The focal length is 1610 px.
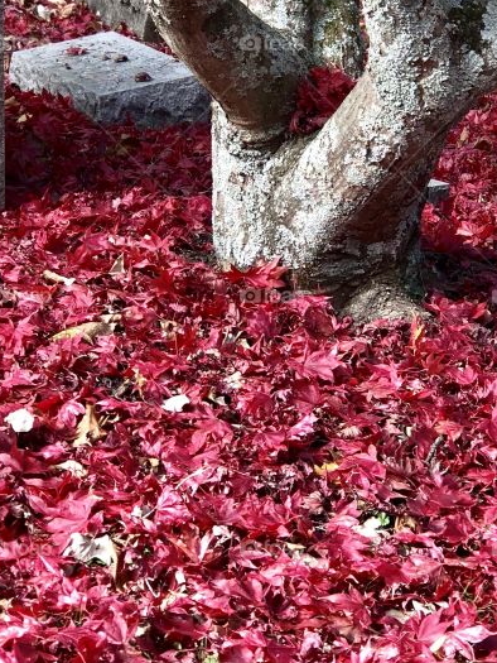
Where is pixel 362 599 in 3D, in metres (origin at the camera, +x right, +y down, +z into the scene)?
(0.28, 0.64, 3.93)

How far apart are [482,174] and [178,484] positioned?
3193 mm

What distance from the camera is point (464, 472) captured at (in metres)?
4.47

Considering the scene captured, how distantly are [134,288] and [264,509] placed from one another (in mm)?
1269

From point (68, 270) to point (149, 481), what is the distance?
1.27 m

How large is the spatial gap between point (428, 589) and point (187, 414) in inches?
36.9

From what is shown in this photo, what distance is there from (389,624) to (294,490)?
1.89 feet

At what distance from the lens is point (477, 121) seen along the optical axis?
26.1ft

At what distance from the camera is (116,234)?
18.5 feet

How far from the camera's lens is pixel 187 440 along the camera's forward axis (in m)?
4.51

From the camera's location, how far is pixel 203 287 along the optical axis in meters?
5.26

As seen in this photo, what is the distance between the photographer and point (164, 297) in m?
5.18

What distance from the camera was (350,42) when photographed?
647cm

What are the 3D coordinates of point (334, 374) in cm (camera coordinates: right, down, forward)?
(26, 13, 484)

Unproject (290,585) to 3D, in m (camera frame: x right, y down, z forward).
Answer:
(0.10, 0.62, 3.98)

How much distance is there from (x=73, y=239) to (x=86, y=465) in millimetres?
1439

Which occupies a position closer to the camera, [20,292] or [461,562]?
[461,562]

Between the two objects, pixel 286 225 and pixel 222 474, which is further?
pixel 286 225

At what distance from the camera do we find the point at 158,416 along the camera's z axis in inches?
181

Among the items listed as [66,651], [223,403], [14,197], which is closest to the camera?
[66,651]

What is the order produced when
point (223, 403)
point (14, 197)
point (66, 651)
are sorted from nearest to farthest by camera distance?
point (66, 651), point (223, 403), point (14, 197)

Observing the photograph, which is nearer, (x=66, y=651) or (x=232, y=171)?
(x=66, y=651)

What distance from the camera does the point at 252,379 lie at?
188 inches
